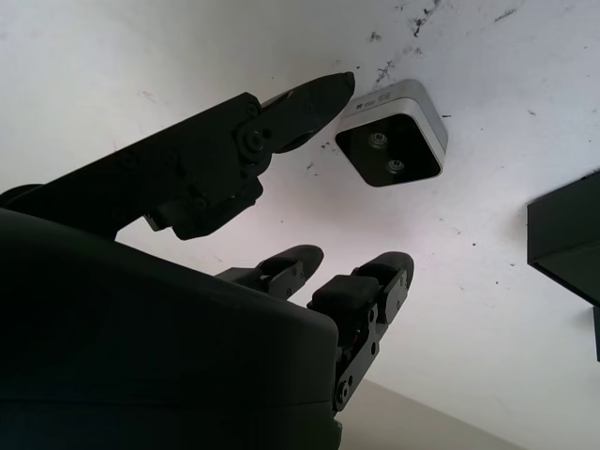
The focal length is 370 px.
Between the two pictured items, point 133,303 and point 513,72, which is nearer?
point 133,303

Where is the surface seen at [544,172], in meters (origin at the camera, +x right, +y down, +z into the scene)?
(0.115, -0.026, 0.177)

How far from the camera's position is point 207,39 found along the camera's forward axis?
7.06 inches

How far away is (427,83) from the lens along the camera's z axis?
16.1 centimetres

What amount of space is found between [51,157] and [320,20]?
320 mm

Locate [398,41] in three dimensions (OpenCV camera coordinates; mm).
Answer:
(37, -75, 149)

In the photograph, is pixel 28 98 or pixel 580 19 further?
pixel 28 98

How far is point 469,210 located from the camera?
0.218 meters

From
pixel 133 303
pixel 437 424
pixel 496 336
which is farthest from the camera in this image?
pixel 437 424

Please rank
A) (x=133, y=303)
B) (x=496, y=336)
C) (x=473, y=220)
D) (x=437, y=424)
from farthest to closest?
(x=437, y=424) > (x=496, y=336) > (x=473, y=220) > (x=133, y=303)

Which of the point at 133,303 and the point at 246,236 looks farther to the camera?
the point at 246,236

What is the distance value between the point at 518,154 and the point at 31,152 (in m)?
0.416

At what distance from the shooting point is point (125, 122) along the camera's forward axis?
262 millimetres

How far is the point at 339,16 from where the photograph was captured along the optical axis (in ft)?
0.488

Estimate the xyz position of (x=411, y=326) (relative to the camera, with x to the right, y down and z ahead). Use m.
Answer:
(0.113, 0.111, 0.406)

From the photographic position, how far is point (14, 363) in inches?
1.78

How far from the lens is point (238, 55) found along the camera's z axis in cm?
18.1

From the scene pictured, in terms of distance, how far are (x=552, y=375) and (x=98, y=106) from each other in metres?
0.486

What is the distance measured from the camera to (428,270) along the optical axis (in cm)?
29.2

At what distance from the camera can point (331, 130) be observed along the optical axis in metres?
0.203

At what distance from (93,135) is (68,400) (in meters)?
0.295

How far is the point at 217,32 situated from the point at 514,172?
16.0 cm

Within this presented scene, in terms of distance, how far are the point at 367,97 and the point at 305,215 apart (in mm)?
128
